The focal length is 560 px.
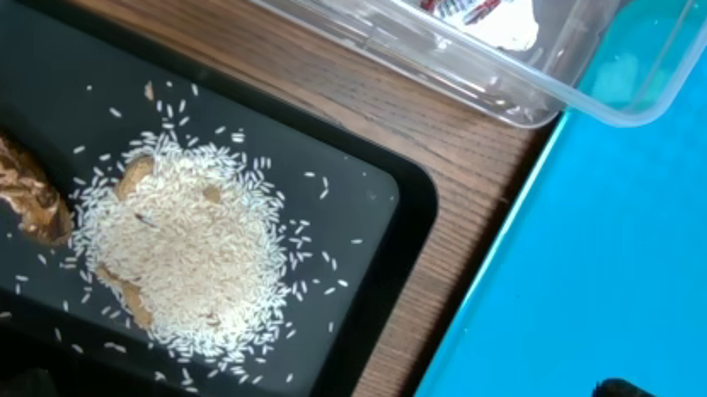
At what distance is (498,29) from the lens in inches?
12.14

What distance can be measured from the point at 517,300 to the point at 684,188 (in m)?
0.127

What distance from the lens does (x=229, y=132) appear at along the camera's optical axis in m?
0.303

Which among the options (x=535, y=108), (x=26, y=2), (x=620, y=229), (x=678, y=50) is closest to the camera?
(x=678, y=50)

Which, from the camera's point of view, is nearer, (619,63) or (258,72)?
(258,72)

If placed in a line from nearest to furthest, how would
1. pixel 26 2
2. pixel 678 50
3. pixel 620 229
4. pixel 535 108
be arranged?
pixel 678 50 < pixel 26 2 < pixel 535 108 < pixel 620 229

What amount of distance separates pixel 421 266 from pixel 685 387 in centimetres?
20.2

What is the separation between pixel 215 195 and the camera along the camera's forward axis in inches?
11.88

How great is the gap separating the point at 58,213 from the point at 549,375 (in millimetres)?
305

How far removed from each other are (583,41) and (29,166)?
0.310 m

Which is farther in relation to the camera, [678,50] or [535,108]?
[535,108]

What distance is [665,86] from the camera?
0.231m

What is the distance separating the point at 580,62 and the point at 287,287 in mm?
213

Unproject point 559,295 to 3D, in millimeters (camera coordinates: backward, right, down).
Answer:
(-350, 128, 61)

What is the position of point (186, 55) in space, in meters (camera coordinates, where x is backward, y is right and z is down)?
(-0.297, -0.091, -0.078)

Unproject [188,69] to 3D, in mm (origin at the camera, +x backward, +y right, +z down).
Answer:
(-295, -90, -70)

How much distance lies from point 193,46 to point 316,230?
0.122 meters

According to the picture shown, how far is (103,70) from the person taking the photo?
0.287m

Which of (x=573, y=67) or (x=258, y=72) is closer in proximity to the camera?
(x=258, y=72)

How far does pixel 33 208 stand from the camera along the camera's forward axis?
0.275 m

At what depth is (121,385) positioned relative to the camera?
303 millimetres

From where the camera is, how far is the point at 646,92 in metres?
0.238

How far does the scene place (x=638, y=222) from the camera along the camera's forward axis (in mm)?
352
